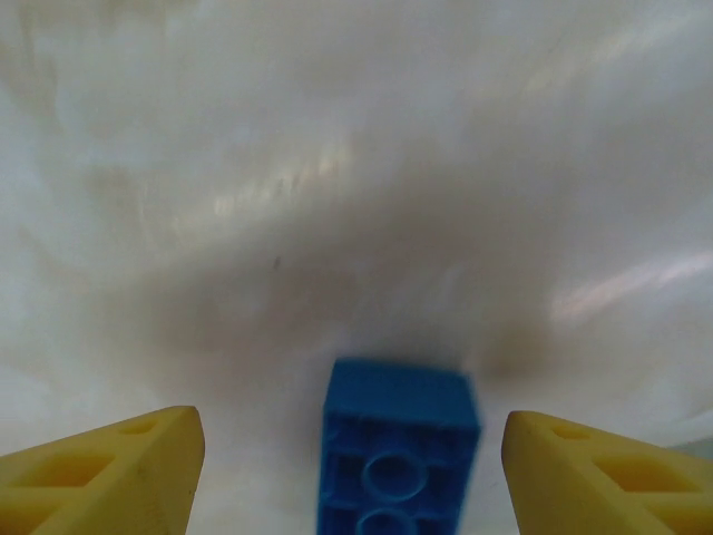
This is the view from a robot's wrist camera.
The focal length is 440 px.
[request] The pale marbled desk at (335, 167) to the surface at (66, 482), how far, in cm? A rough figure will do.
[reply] Around 8 centimeters, point to point.
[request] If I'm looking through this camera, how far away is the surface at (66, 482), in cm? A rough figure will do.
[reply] 7 centimeters or so.
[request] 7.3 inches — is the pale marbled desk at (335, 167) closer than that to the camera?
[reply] yep
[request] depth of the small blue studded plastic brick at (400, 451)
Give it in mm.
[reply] It's about 89 millimeters away.
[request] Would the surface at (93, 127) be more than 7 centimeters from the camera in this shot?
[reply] yep
